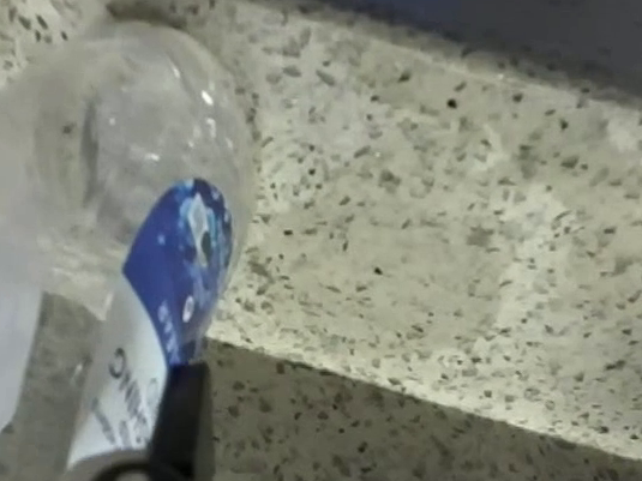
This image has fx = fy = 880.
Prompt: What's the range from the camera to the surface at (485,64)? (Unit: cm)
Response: 21.2 cm

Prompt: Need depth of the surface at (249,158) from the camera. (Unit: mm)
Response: 233 mm

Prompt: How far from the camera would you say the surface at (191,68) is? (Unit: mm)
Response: 215 mm

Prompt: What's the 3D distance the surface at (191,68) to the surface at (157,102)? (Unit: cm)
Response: 1.2 cm

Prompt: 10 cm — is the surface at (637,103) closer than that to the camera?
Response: no

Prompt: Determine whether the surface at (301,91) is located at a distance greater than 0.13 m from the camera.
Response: yes

